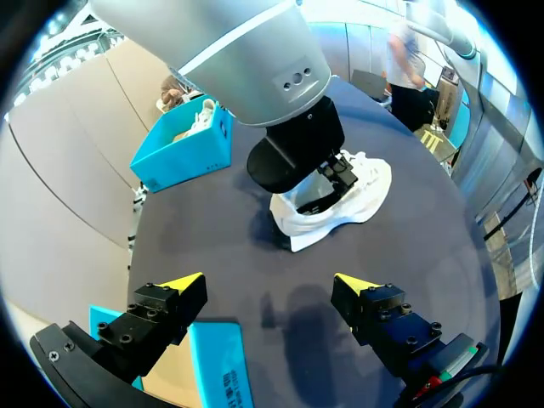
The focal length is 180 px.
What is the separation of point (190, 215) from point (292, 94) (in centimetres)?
40.9

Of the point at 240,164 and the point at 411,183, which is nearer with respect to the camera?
the point at 411,183

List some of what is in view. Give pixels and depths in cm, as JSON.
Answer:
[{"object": "shoe", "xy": [360, 191], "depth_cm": 27.7}]

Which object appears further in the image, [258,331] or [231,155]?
[231,155]

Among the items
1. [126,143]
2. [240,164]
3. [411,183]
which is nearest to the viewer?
[411,183]

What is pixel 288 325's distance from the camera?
0.256 m

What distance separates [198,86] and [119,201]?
1.958 m

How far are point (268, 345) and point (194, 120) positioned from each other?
2.765ft

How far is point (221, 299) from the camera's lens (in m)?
0.302

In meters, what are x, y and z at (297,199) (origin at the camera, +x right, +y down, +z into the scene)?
(0.049, -0.016, 0.328)

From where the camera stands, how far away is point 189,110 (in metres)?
0.643

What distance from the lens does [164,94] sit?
161.4 cm

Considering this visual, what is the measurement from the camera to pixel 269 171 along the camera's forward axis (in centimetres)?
19.4

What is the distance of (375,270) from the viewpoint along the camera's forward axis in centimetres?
27.3

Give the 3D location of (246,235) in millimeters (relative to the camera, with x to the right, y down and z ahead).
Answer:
(-50, 57, 370)

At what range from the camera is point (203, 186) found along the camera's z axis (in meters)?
0.482

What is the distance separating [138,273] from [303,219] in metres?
0.444

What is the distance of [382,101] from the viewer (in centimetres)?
115.9
